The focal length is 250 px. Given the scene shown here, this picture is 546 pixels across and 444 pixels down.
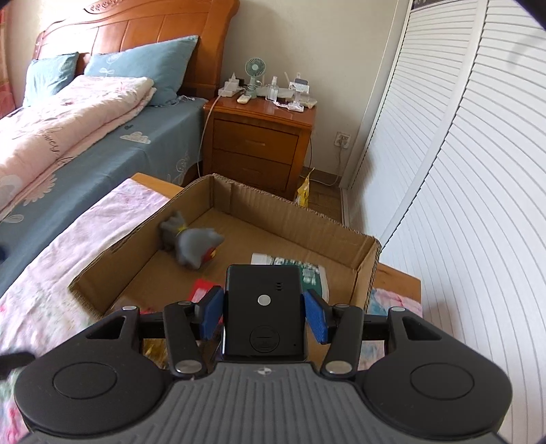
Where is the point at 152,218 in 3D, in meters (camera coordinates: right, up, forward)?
(-0.131, 0.019, 0.275)

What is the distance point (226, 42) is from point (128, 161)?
911 millimetres

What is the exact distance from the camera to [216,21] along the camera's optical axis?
0.882m

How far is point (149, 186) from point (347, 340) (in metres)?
0.449

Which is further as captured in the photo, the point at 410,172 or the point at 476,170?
the point at 410,172

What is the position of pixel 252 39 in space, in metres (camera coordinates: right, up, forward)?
(-0.068, 1.002, 1.036)

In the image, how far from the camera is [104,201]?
15.03 inches

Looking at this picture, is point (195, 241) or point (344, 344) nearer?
point (344, 344)

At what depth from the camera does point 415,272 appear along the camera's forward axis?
52.1 cm

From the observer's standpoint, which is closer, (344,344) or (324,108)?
(344,344)

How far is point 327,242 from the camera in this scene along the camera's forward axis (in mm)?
334

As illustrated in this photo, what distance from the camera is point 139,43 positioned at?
95.6 centimetres

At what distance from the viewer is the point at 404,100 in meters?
0.799

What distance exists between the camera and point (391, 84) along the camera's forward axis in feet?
3.187

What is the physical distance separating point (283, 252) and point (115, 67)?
125.0cm

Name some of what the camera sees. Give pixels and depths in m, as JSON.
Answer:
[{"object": "wooden nightstand", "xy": [256, 140], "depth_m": 1.048}, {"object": "open cardboard box", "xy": [290, 219], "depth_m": 0.339}]

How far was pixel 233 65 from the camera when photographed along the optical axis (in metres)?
1.140

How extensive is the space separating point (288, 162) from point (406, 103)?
57.7 cm
